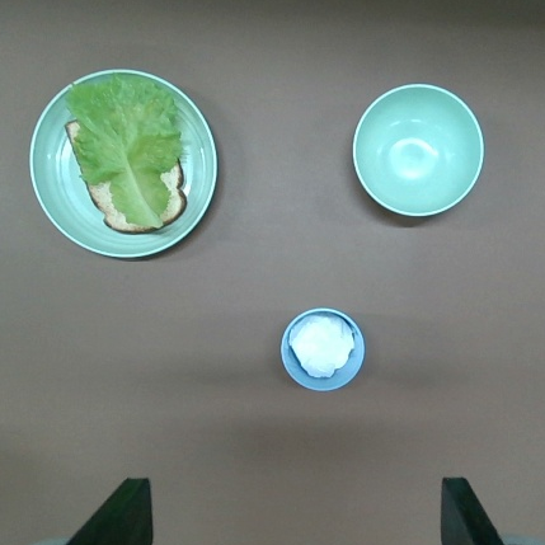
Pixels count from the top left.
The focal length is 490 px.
How far is the lettuce leaf at (128, 137) to the green plate at (61, 189) (cm)? 10.0 cm
What does the lettuce leaf measure across (cm)? 11.3 cm
Tell me if the pale green bowl at (419, 137) is wider than 20 cm. (Y/N) N
